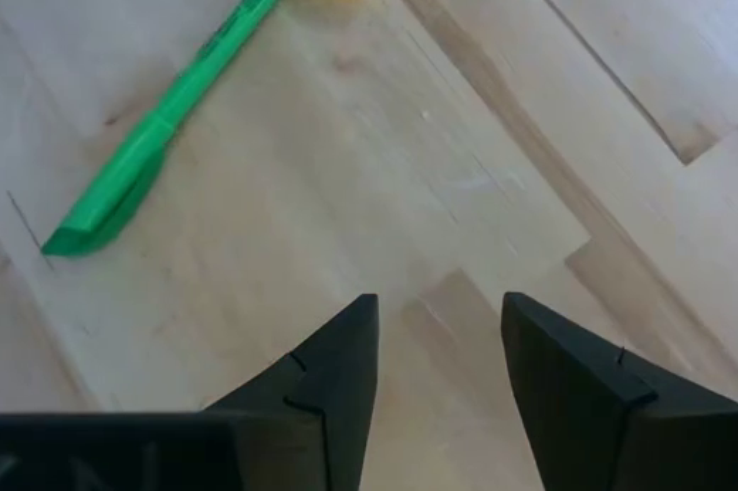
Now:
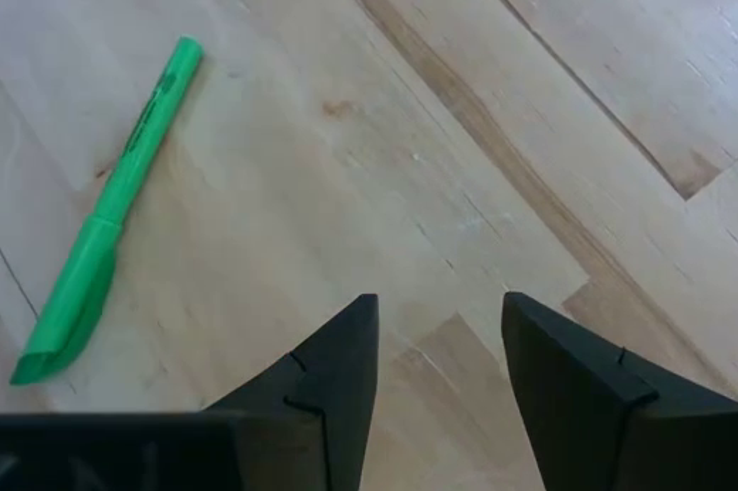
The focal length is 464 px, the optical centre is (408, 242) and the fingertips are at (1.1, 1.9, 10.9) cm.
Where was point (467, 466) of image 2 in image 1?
[469, 414]
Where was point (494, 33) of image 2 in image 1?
out of view
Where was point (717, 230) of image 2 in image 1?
[715, 196]
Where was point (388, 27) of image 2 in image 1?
out of view
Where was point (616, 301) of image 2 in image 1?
[616, 261]
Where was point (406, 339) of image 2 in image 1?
[411, 290]
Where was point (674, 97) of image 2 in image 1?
[680, 65]
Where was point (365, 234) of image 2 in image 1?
[372, 189]
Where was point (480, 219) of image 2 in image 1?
[486, 177]
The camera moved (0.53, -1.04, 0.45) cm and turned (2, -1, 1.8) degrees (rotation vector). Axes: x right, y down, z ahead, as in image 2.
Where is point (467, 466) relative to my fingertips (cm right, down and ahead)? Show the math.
In image 1: (469, 414)
Lens distortion: small
With the camera's turn undone = (469, 414) rotated by (-2, 1, -1.8) degrees = (484, 431)
Disparity in y = 431 - 466 = -35 px
Pixels from centre = 431 - 242 = 189 px
Depth = (focal length · move down - pixels from centre · move ahead) / disparity = (464 · (-1.04) - 189 · 0.45) / (-35) = (-482.56 - 85.05) / (-35) = -567.61 / (-35) = 16.2 cm
Right of the camera = (x - centre x) · depth / focal length = (467 - 408) · 16.2 / 464 = 2.1 cm
Down from the camera = (y - centre y) · depth / focal length = (466 - 242) · 16.2 / 464 = 7.8 cm
From the fingertips = (right, down, depth) - fingertips = (2.1, 7.8, 16.2) - (1.1, 1.9, 10.9) = (1.0, 5.9, 5.3) cm
Between the fingers? no
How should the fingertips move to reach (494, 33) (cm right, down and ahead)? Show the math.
In image 1: out of view, so can't triangulate
Estimated depth ≈ 17.7 cm
Right of the camera = (x - centre x) · depth / focal length = (494 - 408) · 17.7 / 464 = 3.3 cm
Down from the camera = (y - centre y) · depth / focal length = (33 - 242) · 17.7 / 464 = -8.0 cm
From the fingertips = (right, down, depth) - fingertips = (3.3, -8.0, 17.7) - (1.1, 1.9, 10.9) = (2.2, -9.9, 6.8) cm
Between the fingers? no
